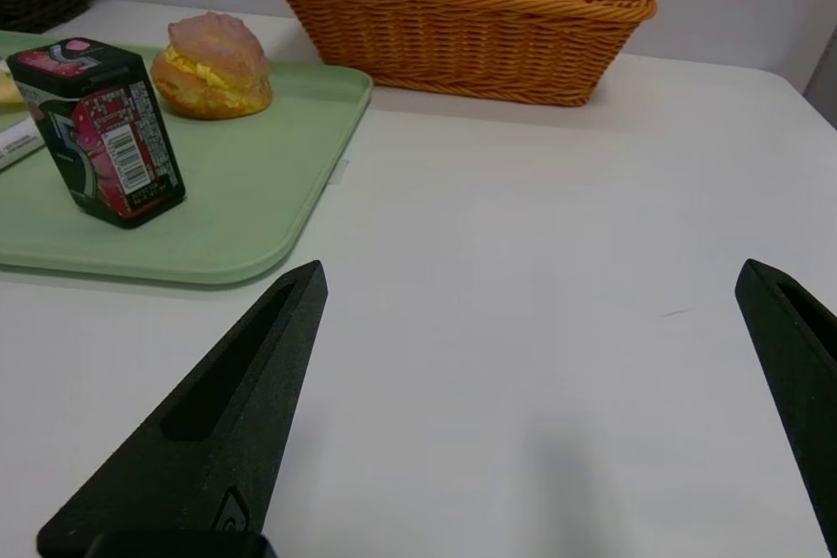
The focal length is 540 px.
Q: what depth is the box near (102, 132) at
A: 24 cm.
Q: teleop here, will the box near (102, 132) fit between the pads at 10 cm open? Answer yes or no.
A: Yes.
